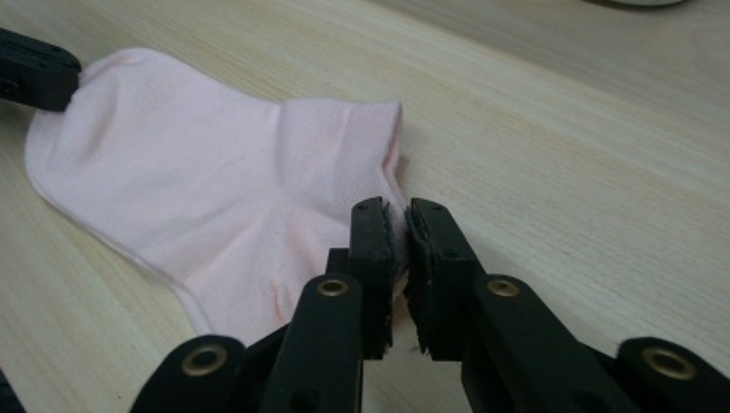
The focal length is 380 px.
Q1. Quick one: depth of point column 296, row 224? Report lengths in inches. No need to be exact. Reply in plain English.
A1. Relative to the camera, point column 296, row 224 sits at a depth of 4 inches.

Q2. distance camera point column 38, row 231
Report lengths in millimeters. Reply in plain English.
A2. From the lens, point column 38, row 231 is about 158 millimeters away.

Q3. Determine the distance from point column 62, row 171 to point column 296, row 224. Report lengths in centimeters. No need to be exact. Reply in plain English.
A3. Between point column 62, row 171 and point column 296, row 224, the distance is 12 centimeters.

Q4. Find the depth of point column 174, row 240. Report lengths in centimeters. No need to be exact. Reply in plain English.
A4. Relative to the camera, point column 174, row 240 sits at a depth of 13 centimeters.

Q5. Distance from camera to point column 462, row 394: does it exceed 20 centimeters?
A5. no

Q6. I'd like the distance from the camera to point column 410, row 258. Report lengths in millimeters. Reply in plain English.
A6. In this image, the depth of point column 410, row 258 is roughly 89 millimeters.

